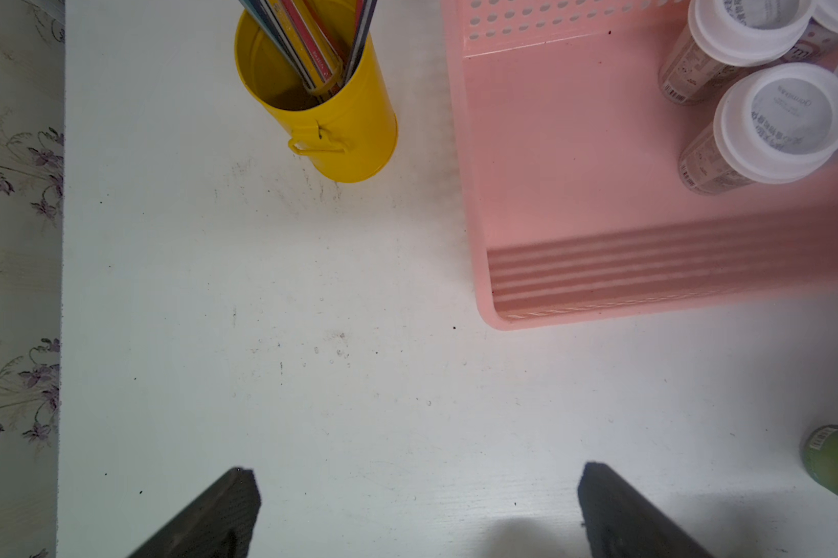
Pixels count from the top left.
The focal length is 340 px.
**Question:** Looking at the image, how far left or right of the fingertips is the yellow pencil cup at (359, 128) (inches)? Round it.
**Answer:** Left by 2 in

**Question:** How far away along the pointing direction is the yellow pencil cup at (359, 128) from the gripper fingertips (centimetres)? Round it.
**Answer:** 22 cm

